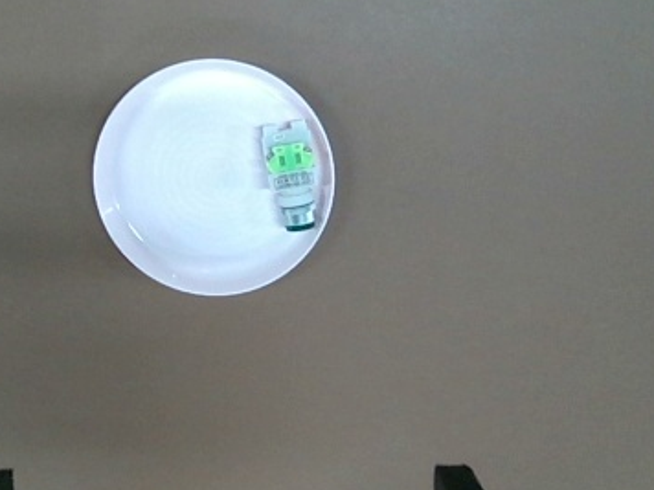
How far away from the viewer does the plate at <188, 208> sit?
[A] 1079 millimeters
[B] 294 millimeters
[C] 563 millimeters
[C] 563 millimeters
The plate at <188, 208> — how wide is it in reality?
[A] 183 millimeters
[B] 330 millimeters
[A] 183 millimeters
